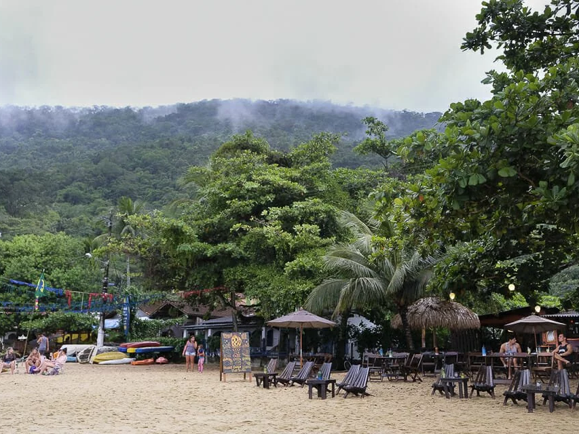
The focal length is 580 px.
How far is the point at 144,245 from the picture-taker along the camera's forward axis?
24233mm

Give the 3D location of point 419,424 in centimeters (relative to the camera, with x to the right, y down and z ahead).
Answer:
(190, 304, 850)

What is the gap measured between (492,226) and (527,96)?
3.23 meters

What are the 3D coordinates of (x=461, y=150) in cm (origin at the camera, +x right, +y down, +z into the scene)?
(211, -82, 711)

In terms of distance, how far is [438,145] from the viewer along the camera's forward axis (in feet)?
24.6

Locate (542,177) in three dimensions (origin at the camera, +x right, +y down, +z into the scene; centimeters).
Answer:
(330, -52, 753)

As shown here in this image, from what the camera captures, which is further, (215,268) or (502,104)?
(215,268)

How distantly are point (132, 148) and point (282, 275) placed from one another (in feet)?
194

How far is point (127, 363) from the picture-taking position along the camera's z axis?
2786 cm

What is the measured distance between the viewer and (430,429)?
800 centimetres

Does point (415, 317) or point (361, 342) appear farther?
point (361, 342)

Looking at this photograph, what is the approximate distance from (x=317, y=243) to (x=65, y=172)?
54308mm

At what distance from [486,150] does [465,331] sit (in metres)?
17.2

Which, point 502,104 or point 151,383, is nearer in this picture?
point 502,104

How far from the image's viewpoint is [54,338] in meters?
37.4

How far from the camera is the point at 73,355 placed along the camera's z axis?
3039cm

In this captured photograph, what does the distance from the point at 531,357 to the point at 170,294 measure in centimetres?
1890

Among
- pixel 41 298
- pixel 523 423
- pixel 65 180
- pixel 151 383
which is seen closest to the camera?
pixel 523 423

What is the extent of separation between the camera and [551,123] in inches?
273

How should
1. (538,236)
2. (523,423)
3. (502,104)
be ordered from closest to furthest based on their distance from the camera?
(502,104), (523,423), (538,236)

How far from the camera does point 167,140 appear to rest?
7754 cm

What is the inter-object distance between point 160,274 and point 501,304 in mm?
14533

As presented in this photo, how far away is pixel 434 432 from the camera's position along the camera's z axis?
306 inches
